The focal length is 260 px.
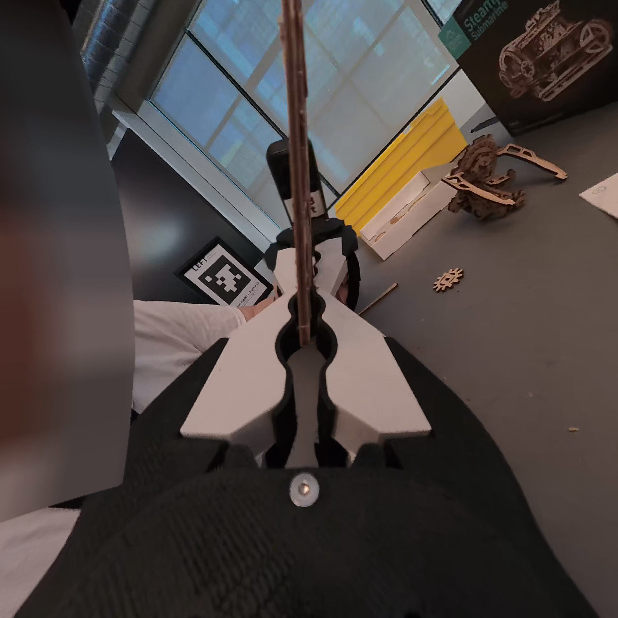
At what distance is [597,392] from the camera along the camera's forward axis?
0.372 ft

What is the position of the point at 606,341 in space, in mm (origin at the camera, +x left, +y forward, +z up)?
(-142, 124, -15)

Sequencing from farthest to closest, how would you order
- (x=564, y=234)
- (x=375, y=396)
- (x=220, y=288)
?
1. (x=220, y=288)
2. (x=564, y=234)
3. (x=375, y=396)

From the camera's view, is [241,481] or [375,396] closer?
[241,481]

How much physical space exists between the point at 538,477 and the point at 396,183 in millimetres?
556

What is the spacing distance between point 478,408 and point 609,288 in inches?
3.69

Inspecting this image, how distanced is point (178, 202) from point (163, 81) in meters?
2.081

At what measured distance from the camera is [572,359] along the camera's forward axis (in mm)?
129

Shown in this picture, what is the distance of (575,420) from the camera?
113 mm

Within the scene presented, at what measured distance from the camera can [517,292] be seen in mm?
183

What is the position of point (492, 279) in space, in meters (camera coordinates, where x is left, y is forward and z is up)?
(-0.149, 0.210, 0.024)

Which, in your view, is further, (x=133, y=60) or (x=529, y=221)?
(x=133, y=60)

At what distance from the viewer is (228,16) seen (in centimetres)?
233.9

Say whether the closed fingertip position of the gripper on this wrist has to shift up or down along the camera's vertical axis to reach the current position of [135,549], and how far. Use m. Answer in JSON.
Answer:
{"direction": "down", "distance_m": 0.053}

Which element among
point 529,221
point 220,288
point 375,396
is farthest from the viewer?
point 220,288

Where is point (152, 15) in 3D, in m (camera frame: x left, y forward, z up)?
(1.367, 2.264, 2.561)

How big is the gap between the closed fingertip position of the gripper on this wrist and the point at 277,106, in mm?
3173

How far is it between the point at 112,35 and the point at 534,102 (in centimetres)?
286.1

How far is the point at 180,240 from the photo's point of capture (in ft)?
5.115

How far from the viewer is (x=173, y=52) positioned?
245.3 cm

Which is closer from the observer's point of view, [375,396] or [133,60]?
[375,396]

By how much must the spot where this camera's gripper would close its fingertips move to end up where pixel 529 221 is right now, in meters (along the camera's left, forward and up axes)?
(-0.191, 0.069, 0.062)

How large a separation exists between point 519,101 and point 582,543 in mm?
441

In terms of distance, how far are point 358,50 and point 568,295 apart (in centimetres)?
324.8

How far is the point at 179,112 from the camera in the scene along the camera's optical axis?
8.763 ft

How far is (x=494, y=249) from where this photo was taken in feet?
0.766

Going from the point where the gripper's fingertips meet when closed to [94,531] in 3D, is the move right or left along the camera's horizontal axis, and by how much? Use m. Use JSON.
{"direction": "left", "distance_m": 0.038}
